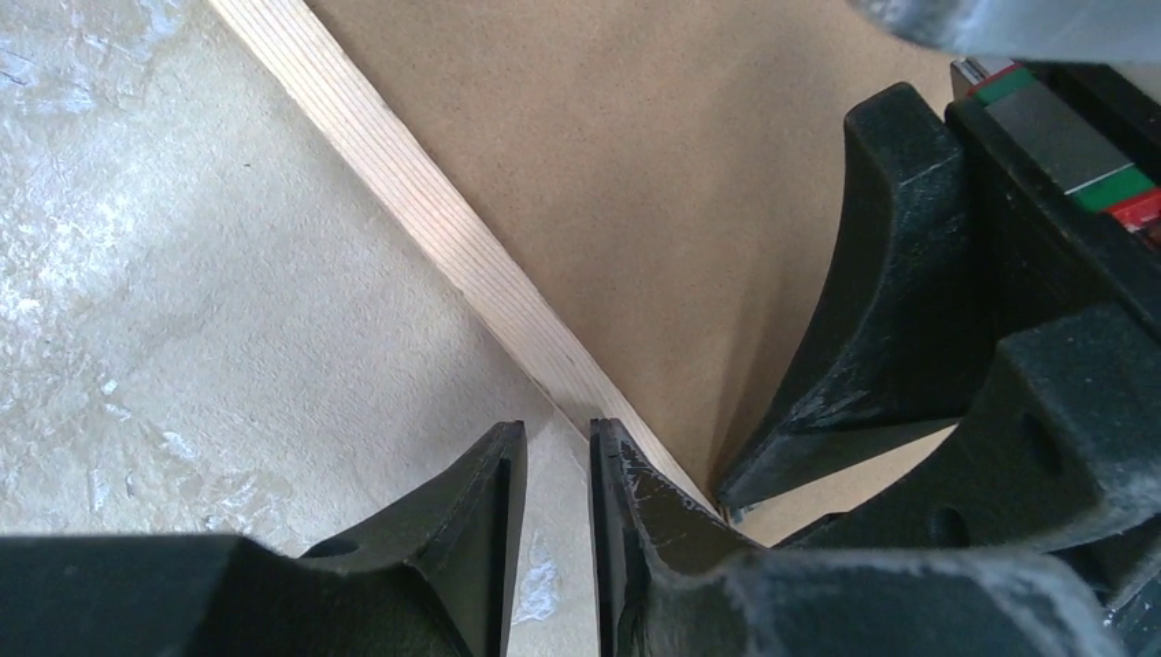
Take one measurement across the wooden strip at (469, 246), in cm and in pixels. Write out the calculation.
Actual size ≈ 1.4 cm
Endpoints: (441, 270), (488, 230)
Size in pixels = √((488 − 441)² + (270 − 230)²) = 62 px
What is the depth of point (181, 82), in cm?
12.5
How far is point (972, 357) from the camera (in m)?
0.13
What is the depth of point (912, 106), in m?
0.09
